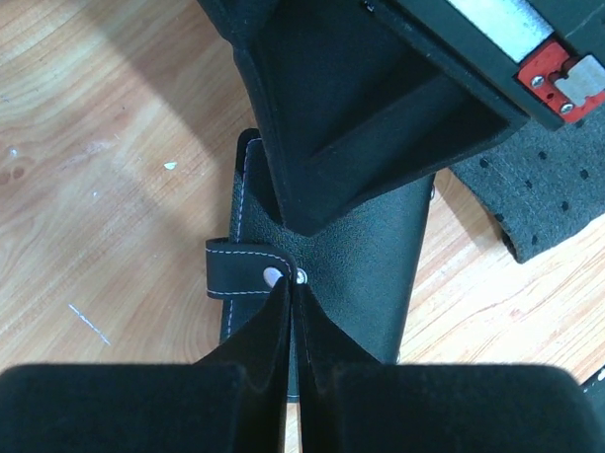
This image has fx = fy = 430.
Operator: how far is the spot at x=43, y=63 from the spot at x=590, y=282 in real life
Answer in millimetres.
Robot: 262 millimetres
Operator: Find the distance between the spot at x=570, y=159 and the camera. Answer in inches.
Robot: 7.4 inches
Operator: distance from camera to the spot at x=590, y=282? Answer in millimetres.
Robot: 221 millimetres
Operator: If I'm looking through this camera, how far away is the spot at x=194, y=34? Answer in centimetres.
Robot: 14.5 centimetres
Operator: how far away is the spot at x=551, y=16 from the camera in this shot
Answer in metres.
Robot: 0.066 metres
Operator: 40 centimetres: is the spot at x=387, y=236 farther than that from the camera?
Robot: no
